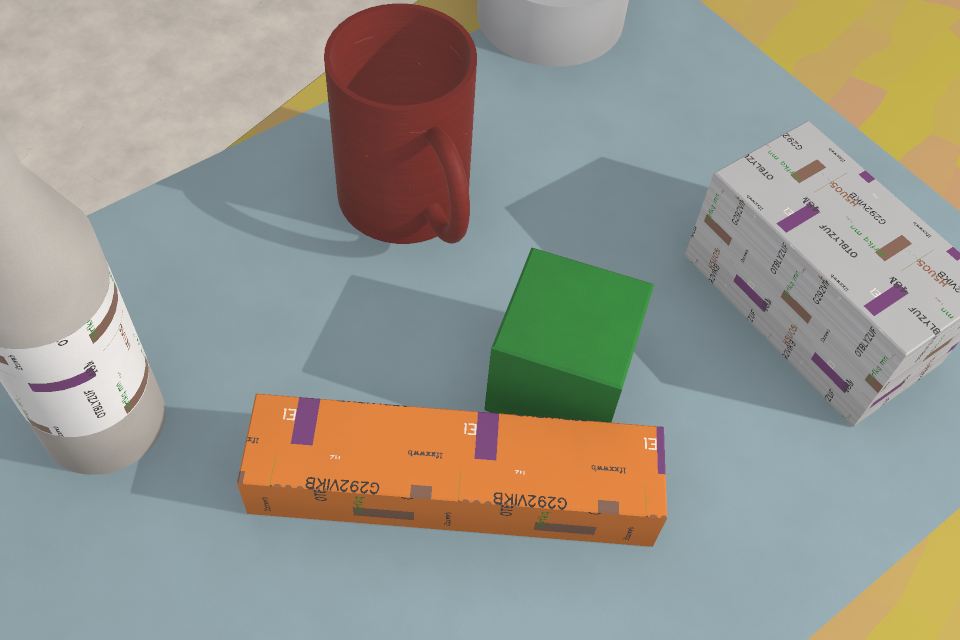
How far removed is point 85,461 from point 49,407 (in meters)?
0.053

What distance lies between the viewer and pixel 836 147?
21.70 inches

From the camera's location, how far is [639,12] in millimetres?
710

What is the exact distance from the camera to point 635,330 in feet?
1.616

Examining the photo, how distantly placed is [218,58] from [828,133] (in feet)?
3.624

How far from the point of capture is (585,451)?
48.6cm

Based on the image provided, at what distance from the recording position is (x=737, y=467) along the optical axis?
0.526 m

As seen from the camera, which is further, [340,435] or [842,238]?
[842,238]

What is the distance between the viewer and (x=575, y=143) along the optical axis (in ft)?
2.103

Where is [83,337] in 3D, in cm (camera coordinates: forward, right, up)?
(42.2, -15.9, -0.7)

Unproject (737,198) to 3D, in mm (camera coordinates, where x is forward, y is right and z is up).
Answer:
(532, 130, 61)

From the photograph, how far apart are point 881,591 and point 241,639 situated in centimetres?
29.6

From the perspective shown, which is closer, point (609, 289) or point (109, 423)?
point (109, 423)

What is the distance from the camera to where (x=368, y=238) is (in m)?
0.593

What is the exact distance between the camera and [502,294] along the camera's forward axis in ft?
1.892

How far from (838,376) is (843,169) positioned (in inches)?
4.21

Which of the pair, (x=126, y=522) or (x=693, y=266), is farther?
(x=693, y=266)
